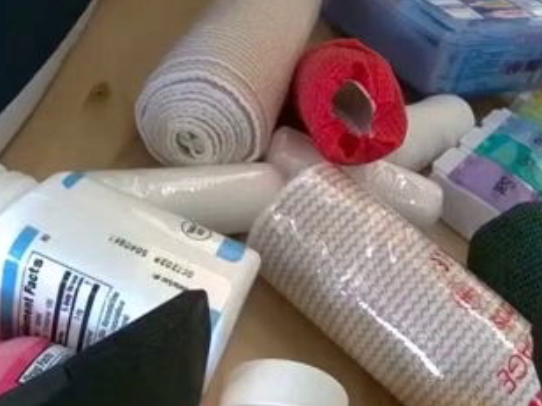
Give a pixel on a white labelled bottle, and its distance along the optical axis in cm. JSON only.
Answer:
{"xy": [78, 262], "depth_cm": 14.5}

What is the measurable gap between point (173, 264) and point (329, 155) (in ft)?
0.295

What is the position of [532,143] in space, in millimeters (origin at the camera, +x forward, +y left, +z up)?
(290, -138, 32)

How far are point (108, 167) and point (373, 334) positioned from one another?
0.116 meters

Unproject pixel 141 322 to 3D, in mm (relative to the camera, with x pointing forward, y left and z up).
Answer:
(90, 20, -19)

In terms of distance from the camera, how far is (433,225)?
0.245 m

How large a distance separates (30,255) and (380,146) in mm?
127

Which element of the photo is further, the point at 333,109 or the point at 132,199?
the point at 333,109

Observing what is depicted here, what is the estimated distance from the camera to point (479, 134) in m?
0.290

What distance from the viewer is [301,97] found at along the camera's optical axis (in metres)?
0.223

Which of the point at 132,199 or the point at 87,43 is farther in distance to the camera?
the point at 87,43

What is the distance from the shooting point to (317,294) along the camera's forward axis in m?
0.192

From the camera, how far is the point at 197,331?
9.8 cm

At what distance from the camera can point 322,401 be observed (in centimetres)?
15.2

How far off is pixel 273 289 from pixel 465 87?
0.633 feet

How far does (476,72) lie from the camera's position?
32.8 centimetres

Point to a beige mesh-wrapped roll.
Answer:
(393,308)

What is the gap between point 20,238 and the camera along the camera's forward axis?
0.149m

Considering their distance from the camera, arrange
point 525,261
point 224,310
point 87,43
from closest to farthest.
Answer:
point 224,310
point 525,261
point 87,43
